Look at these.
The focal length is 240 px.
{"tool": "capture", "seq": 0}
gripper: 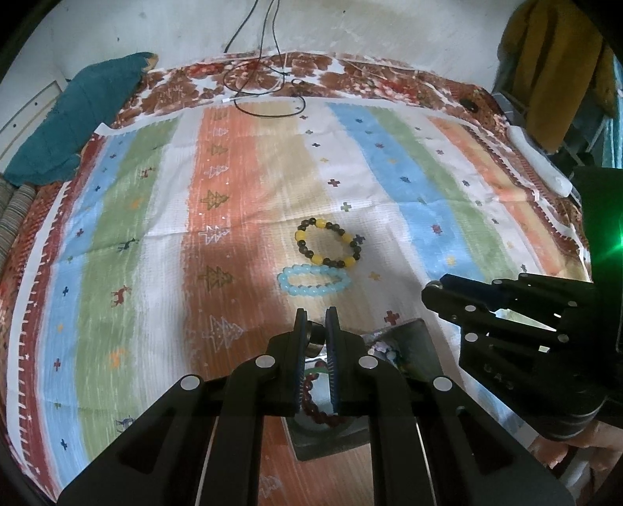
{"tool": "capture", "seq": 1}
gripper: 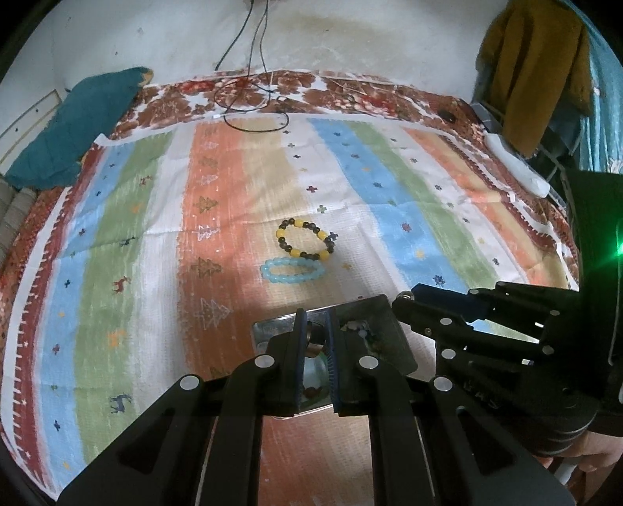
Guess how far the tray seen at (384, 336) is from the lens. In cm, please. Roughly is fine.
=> 25
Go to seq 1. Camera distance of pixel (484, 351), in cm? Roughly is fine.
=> 9
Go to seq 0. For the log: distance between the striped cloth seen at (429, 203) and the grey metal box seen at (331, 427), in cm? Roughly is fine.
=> 38
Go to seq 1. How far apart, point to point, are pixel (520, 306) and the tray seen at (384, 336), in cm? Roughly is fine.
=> 16
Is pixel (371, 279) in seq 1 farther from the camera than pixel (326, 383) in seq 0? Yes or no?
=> Yes.
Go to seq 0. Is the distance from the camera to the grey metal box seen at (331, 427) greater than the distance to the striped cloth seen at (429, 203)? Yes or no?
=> No.
